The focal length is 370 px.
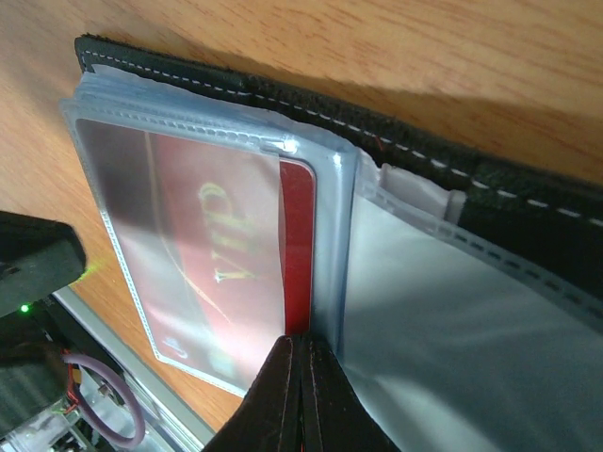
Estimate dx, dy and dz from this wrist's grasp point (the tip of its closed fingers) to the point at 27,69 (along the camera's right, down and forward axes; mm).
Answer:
(-94, -87, 31)

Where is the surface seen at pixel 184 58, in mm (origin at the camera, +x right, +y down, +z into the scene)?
(-24, -34, 77)

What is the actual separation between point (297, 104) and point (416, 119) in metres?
0.020

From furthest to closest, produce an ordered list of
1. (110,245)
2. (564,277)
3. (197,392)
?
1. (197,392)
2. (110,245)
3. (564,277)

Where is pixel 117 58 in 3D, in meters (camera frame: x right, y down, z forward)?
(-0.042, -0.038, 0.085)

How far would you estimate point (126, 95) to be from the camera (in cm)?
7.3

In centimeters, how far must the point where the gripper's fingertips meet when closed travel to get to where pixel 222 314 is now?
2.3

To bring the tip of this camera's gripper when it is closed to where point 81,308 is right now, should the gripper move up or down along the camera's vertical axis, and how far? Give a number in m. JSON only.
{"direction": "down", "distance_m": 0.029}

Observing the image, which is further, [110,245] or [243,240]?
[110,245]

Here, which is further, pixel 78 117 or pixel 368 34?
pixel 78 117

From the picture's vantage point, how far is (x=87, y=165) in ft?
0.270

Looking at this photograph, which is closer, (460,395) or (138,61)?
(460,395)

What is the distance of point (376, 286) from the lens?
0.063m

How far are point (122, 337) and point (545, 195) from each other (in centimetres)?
25.2

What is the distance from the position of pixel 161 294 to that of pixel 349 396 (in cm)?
6.4

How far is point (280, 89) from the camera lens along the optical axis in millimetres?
63

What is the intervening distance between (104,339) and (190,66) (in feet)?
0.853

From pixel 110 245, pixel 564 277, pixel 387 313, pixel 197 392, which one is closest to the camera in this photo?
pixel 564 277

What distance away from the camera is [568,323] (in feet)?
0.143

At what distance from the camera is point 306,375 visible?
7.1cm

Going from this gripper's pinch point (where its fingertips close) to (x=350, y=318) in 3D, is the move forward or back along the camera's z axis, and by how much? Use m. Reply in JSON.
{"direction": "back", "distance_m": 0.023}

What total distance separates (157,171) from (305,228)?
1.32 inches

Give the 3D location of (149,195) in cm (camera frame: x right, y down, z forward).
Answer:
(-3.3, -0.6, 8.1)

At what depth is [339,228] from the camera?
0.062 m

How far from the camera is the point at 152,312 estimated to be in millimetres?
113

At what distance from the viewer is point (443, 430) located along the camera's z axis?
6.7cm

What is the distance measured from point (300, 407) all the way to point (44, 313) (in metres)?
0.313
